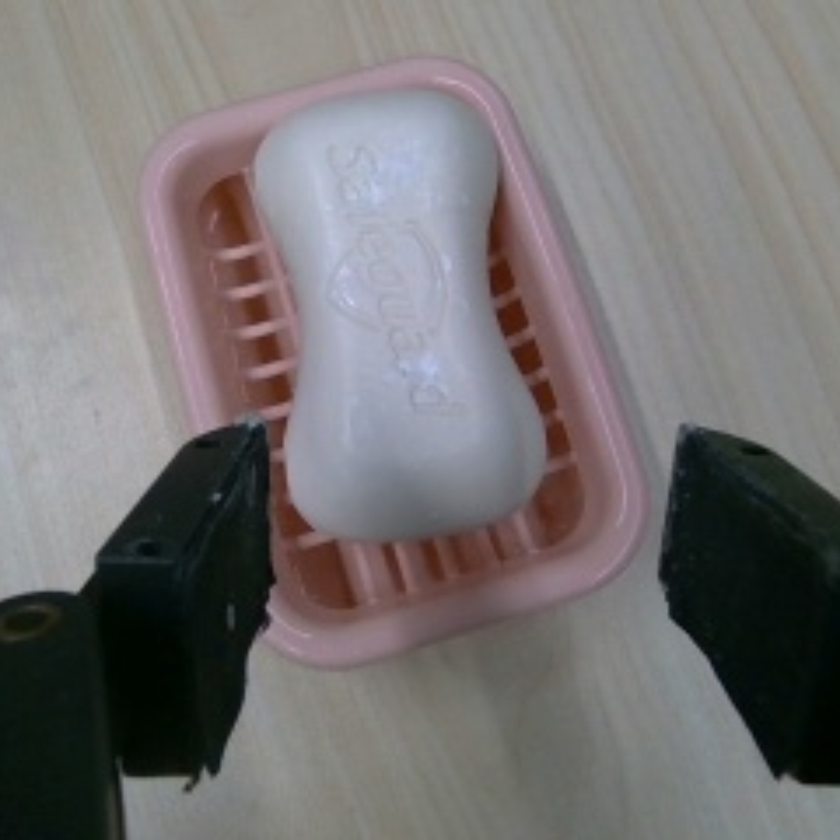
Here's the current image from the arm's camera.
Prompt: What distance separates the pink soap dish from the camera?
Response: 15.2 centimetres.

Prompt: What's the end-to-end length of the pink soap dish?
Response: 11.5 centimetres.

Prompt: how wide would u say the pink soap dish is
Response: 8.2 centimetres.

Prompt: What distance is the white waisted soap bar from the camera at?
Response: 13.4 centimetres.

